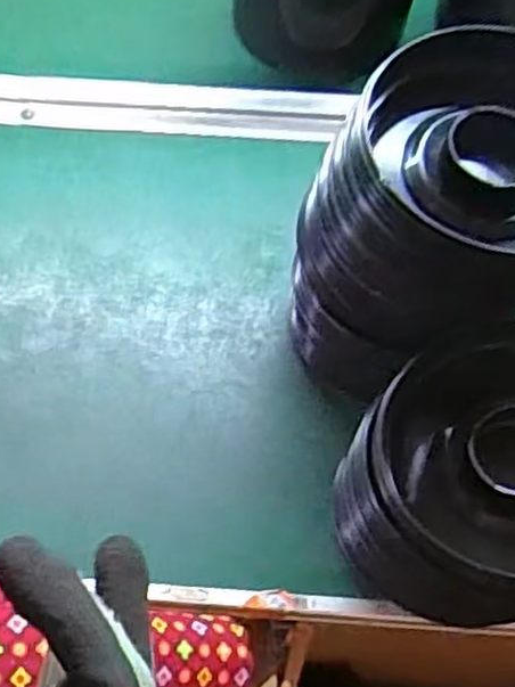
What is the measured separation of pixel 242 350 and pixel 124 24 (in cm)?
31.5

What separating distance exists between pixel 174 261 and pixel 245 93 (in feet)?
0.494

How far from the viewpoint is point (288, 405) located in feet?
1.548

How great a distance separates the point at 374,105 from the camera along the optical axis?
0.394m

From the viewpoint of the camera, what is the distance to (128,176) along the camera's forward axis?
0.562 meters

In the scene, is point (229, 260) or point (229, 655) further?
point (229, 260)

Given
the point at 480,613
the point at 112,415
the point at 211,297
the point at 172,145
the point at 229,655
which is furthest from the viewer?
the point at 172,145

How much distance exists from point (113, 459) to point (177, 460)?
0.120 feet

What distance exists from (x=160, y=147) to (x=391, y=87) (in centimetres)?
22.2

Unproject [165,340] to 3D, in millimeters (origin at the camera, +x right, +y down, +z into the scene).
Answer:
(-57, -1, 487)

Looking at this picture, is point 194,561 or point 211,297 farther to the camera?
point 211,297

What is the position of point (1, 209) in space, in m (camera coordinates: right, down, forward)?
(-0.172, -0.089, 0.534)

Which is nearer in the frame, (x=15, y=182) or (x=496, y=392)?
(x=496, y=392)

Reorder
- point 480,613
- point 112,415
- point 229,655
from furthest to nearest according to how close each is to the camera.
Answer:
point 112,415
point 480,613
point 229,655

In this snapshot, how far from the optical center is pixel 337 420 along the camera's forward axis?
469mm

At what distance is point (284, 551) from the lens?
419 millimetres

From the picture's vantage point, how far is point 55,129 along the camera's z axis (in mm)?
577

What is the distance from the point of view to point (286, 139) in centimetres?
58.4

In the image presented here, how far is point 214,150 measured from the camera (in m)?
0.577

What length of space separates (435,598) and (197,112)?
0.373 m

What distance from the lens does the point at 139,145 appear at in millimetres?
577

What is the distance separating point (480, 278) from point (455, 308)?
0.061 ft

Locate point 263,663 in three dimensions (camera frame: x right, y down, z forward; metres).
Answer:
(0.004, 0.172, 0.408)
